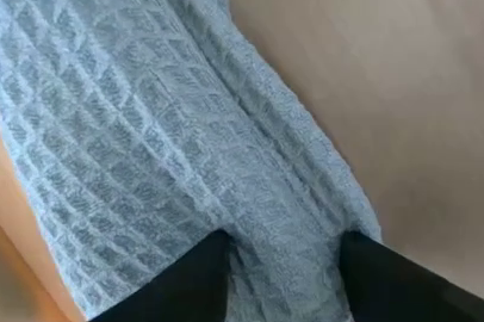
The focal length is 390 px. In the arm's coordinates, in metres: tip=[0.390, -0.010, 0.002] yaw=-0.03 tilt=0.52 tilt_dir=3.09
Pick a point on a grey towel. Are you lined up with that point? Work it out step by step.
Grey towel: at (168, 146)
Where the gripper would land: (292, 259)
Gap right in the image: about -0.027 m
Gap up in the image: about 0.032 m
Image right, in the arm's axes = (cos(yaw), sin(yaw)) = (cos(-0.03), sin(-0.03)) = (1.000, -0.030)
Image up, in the arm's axes = (-sin(yaw), cos(yaw)) = (0.030, 1.000)
Move = gap right * image right + gap up * image up = -0.027 * (1.000, -0.030) + 0.032 * (0.030, 1.000) = (-0.026, 0.033) m
Target = tip + move = (0.390, -0.010) + (-0.026, 0.033) = (0.364, 0.023) m
Distance to move = sqrt((-0.026)^2 + 0.033^2) = 0.042 m
Lined up (within 0.02 m)? 0.042 >= 0.02, so no
